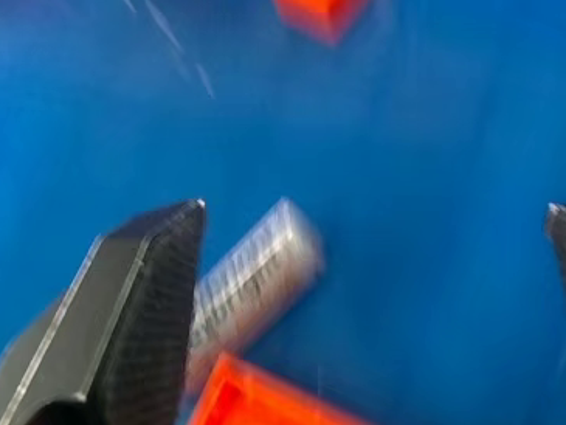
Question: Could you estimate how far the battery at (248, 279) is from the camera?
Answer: 13.4 centimetres

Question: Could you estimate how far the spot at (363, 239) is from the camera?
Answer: 14.0 centimetres

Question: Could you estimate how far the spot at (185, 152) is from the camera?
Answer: 16.0 centimetres

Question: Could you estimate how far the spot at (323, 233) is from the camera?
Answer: 14.2 centimetres

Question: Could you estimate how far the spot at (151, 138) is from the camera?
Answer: 16.4 centimetres

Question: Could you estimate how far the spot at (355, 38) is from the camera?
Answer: 15.5 centimetres

